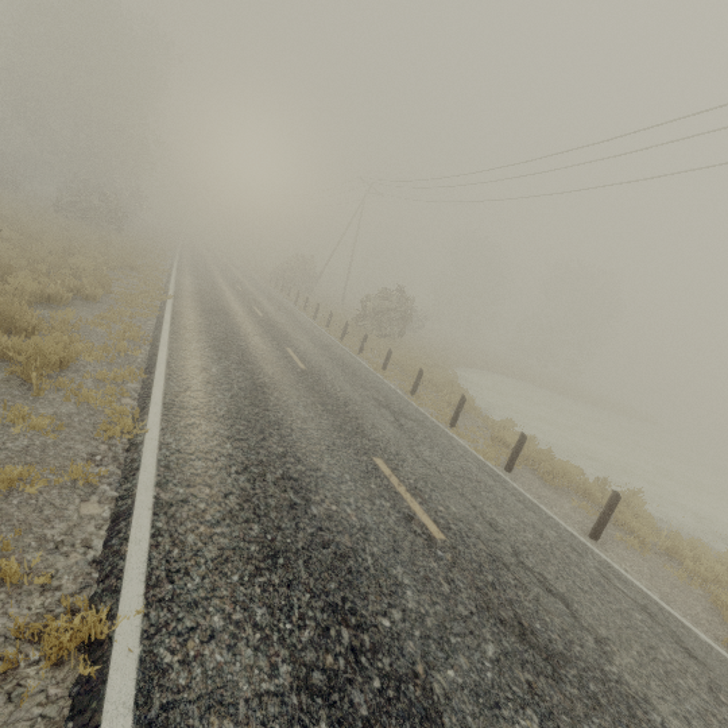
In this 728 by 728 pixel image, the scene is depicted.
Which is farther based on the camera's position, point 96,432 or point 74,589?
point 96,432

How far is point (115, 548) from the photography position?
3823 millimetres

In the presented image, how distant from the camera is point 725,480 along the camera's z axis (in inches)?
1031

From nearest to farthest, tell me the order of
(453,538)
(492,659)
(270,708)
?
(270,708), (492,659), (453,538)

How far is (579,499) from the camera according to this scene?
10.4 metres

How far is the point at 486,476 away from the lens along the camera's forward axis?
8.95m

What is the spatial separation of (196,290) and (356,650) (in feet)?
61.1

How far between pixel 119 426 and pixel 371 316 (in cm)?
2243

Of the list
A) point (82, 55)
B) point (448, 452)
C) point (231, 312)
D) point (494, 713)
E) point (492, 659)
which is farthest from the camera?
point (82, 55)

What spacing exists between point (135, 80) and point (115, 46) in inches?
181

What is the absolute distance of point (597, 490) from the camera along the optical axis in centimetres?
1106

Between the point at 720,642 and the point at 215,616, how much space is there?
23.9 feet

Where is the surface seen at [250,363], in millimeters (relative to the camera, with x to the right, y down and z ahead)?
(-2854, 16, 10813)

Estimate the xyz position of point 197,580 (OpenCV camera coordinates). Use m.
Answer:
(-1.46, 1.90, 3.66)

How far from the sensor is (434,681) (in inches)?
133

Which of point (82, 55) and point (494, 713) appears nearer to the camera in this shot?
point (494, 713)

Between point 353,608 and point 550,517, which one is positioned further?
point 550,517

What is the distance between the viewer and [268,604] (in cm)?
363

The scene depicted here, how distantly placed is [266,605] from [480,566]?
9.53ft
